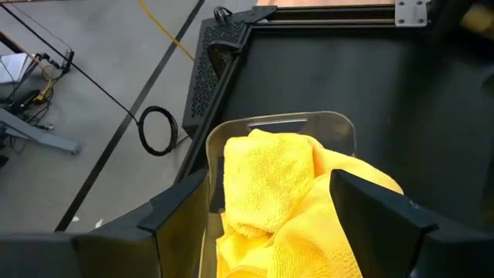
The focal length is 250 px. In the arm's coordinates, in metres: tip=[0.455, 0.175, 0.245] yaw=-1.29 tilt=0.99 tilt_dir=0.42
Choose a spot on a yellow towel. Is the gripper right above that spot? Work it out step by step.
Yellow towel: at (283, 240)
Where the gripper would land: (293, 248)
Error right in the picture: about -0.007 m
Error up in the picture: about 0.007 m
Picture right, in the arm's axes = (cos(yaw), sin(yaw)) = (cos(-1.29), sin(-1.29)) = (0.277, -0.961)
Picture up, in the arm's axes = (-sin(yaw), cos(yaw)) = (0.961, 0.277)
Move = error right * picture right + error up * picture up = -0.007 * (0.277, -0.961) + 0.007 * (0.961, 0.277) = (0.005, 0.009) m
Goal = tip + move = (0.455, 0.175) + (0.005, 0.009) = (0.460, 0.184) m
Length of the move = sqrt(0.005^2 + 0.009^2) = 0.010 m
Lined up (within 0.02 m)? 0.010 < 0.02, so yes
